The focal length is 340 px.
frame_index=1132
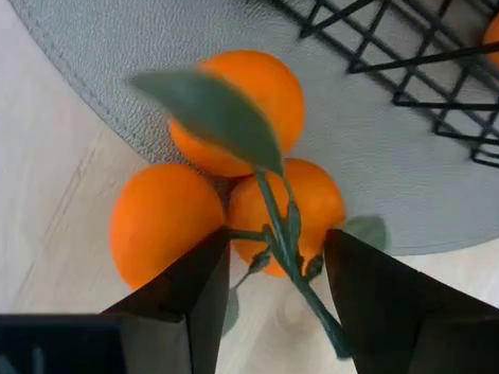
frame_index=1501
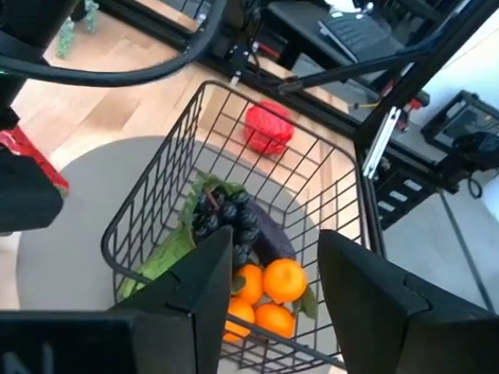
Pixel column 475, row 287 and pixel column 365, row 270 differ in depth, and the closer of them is pixel column 365, row 270.
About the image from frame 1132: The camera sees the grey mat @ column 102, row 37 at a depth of 5 inches.
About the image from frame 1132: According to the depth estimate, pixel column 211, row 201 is 4 inches from the camera.
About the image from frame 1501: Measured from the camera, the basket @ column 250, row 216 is 13 inches away.
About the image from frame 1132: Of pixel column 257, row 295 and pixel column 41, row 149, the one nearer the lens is pixel column 41, row 149.
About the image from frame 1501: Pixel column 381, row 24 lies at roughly 52 inches from the camera.
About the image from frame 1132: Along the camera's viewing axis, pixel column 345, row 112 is 6 inches out.
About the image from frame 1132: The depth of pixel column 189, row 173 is 5 inches.
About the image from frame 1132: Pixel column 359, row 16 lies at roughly 6 inches from the camera.
